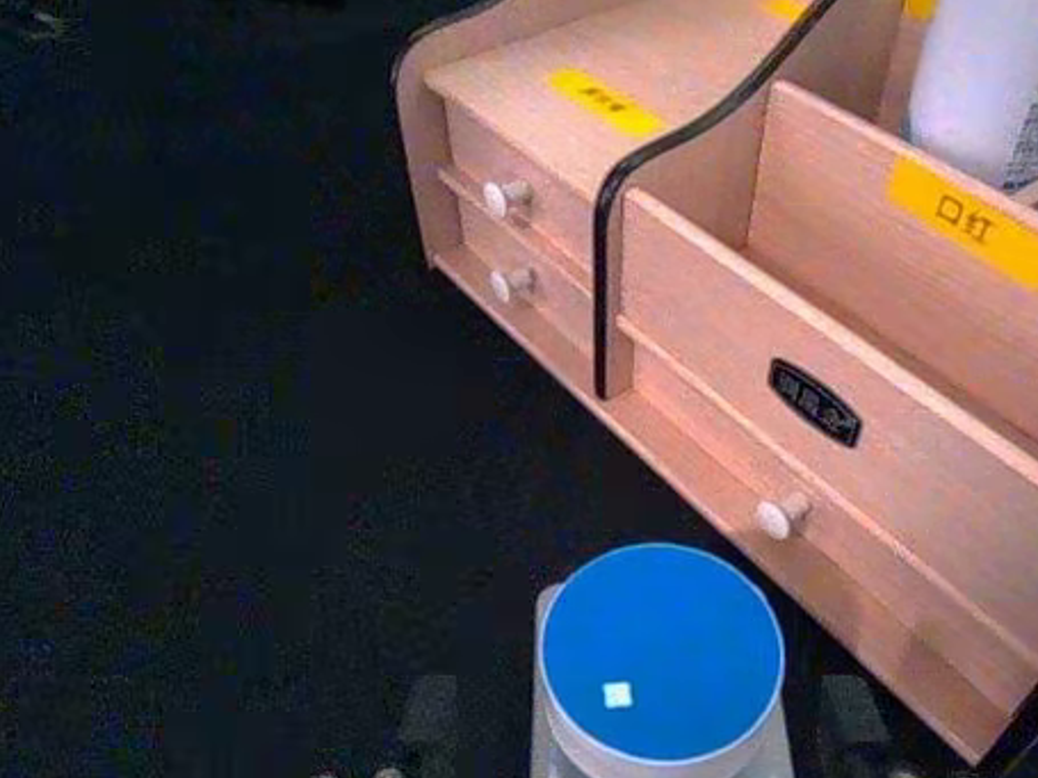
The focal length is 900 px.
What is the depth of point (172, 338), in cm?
34.6
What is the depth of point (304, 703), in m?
0.247
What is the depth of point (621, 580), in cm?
20.8
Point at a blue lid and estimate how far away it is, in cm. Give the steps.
Pixel: (660, 642)
Opposite edges: (541, 653), (783, 653)
Span in pixels = 783 - 541 = 242 px
Physical span ≈ 5.3 cm
Depth = focal length * physical span / span in pixels = 900 * 5.3 / 242 = 19.7 cm
